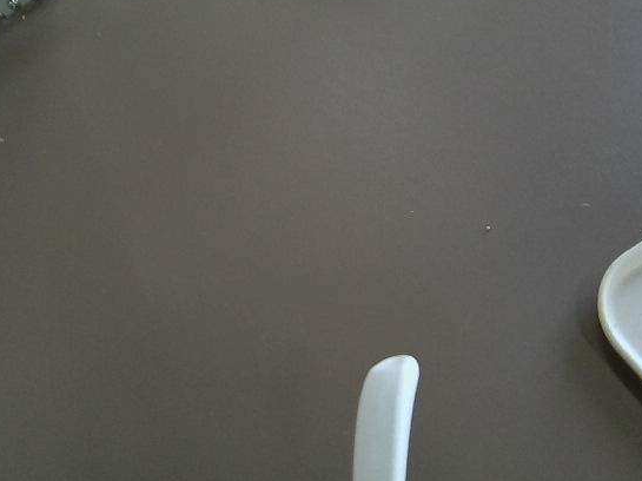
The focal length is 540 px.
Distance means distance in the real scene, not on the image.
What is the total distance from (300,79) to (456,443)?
0.816ft

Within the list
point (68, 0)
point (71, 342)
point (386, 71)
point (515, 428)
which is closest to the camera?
point (515, 428)

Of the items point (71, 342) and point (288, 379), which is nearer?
point (288, 379)

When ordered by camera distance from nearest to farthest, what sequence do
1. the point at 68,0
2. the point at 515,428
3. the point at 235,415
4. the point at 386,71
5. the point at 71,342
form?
the point at 515,428
the point at 235,415
the point at 71,342
the point at 386,71
the point at 68,0

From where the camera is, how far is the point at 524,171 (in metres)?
0.30

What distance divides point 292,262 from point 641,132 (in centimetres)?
20.7

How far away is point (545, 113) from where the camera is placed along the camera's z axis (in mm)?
317

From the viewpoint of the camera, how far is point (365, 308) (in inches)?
11.59

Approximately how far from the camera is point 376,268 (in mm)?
303

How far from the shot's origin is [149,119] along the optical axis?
1.280ft

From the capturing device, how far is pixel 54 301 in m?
0.34

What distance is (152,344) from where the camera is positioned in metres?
0.32

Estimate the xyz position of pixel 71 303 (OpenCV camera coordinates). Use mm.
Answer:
(-156, 39, 342)

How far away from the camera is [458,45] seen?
13.87 inches

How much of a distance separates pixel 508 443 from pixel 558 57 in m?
0.23

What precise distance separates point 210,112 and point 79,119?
0.11 metres

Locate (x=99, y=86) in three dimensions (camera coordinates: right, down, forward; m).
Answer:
(-0.168, -0.116, 0.416)

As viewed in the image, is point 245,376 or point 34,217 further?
point 34,217

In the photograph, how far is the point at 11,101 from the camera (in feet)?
1.42

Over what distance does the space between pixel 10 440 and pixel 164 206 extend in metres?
0.16

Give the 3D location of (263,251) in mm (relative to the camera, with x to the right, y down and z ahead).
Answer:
(-34, 7, 324)

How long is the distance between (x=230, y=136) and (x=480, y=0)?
0.19 meters

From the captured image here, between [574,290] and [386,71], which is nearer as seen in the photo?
[574,290]
